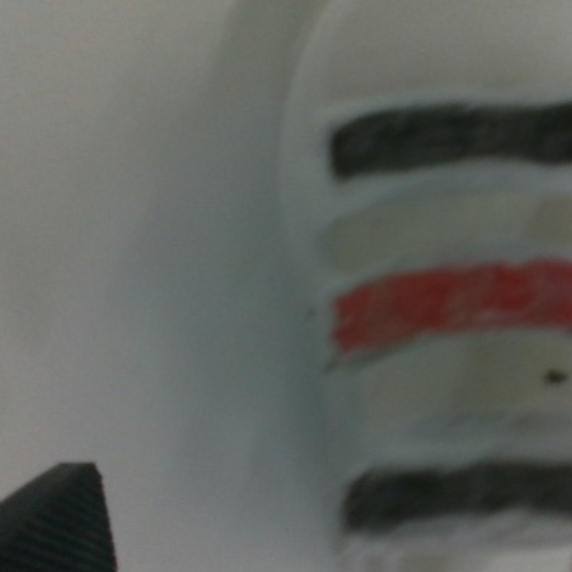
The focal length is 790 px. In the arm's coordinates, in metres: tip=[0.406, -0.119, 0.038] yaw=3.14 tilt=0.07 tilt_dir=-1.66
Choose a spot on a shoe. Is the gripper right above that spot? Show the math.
Shoe: at (485, 324)
Spot straight below the gripper: (414, 509)
Offset right in the image ≈ 0.010 m
Offset up in the image ≈ 0.032 m
Image right, in the arm's axes = (cos(yaw), sin(yaw)) = (cos(3.14), sin(3.14)) = (-1.000, 0.002)
Image up, in the arm's axes = (-sin(yaw), cos(yaw)) = (-0.002, -1.000)
Move = offset right * image right + offset up * image up = 0.010 * (-1.000, 0.002) + 0.032 * (-0.002, -1.000) = (-0.010, -0.032) m
Target = tip + move = (0.406, -0.119) + (-0.010, -0.032) = (0.396, -0.151) m
Length of the move = sqrt((-0.010)^2 + (-0.032)^2) = 0.034 m
Lined up (within 0.02 m)? 0.034 >= 0.02, so no
